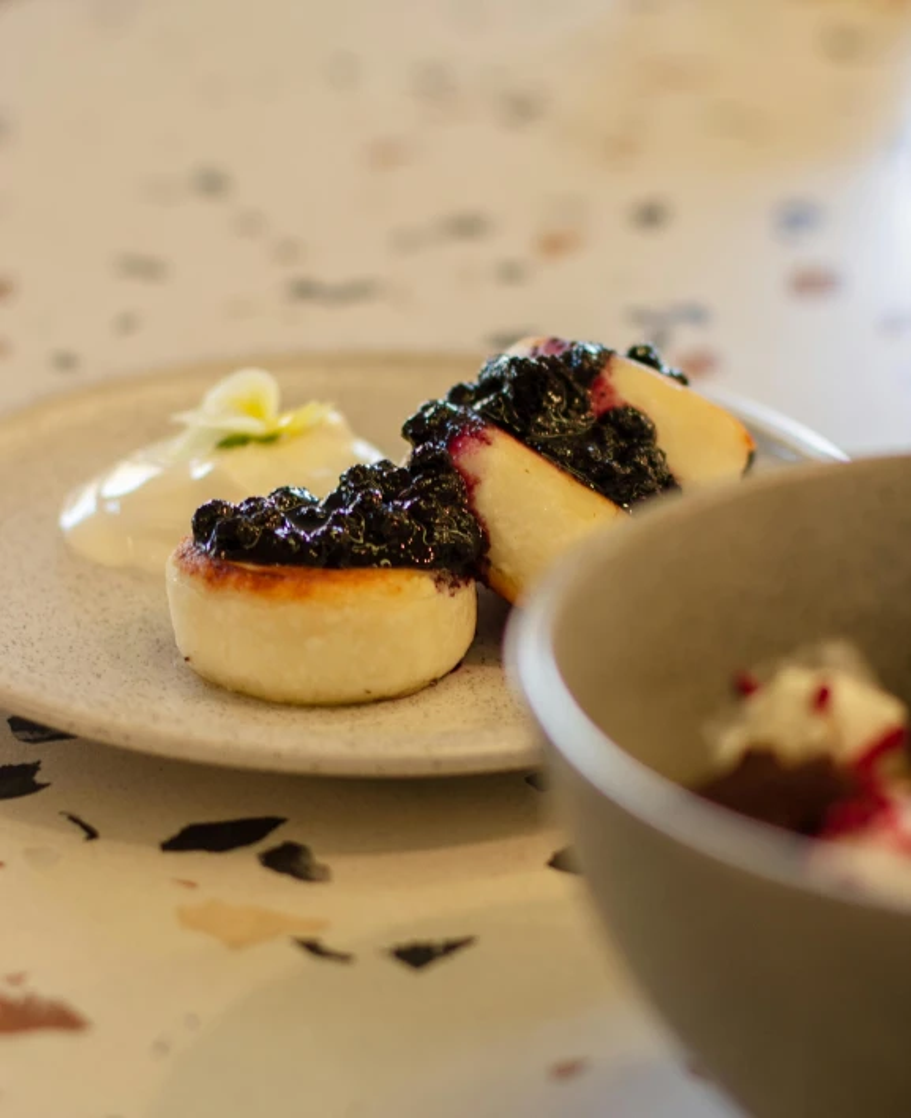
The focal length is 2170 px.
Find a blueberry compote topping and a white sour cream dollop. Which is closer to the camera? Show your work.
Blueberry compote topping: pixel (354, 520), depth ~ 38.5 cm
White sour cream dollop: pixel (209, 471), depth ~ 45.1 cm
Compare the depths: 38.5 < 45.1
Closer: blueberry compote topping
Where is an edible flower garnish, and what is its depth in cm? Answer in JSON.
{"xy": [247, 412], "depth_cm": 46.1}
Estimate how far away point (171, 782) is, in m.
0.371
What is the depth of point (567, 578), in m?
0.289
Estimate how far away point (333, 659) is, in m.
0.380
